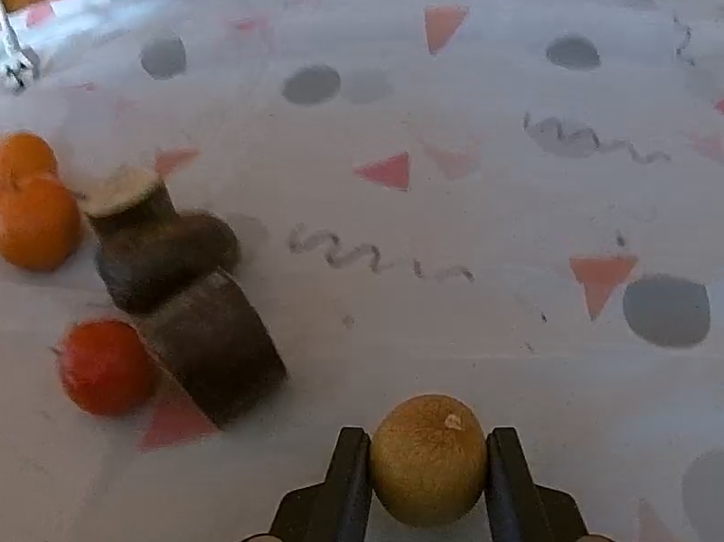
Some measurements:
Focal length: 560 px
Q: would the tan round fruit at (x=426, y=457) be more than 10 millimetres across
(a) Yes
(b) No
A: (a) Yes
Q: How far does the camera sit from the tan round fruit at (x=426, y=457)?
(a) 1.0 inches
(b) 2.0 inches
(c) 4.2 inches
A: (c) 4.2 inches
